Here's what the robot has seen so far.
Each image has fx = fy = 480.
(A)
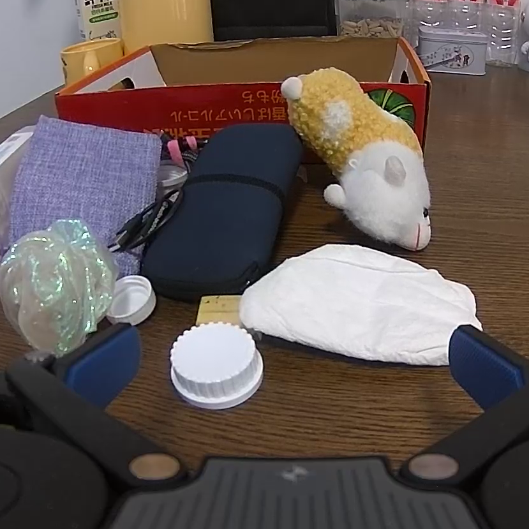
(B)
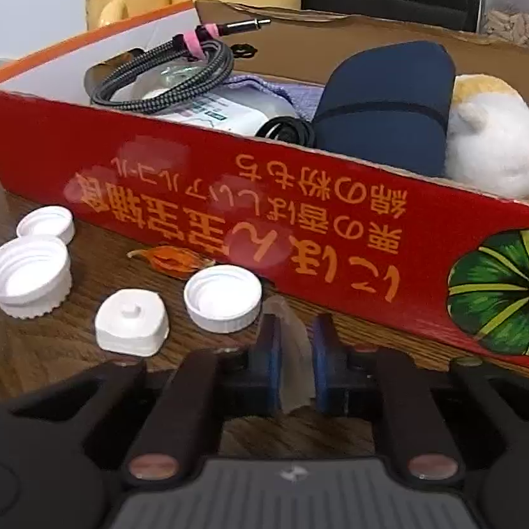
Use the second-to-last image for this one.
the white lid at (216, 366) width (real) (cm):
4.0
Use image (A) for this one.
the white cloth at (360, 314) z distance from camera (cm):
21.7
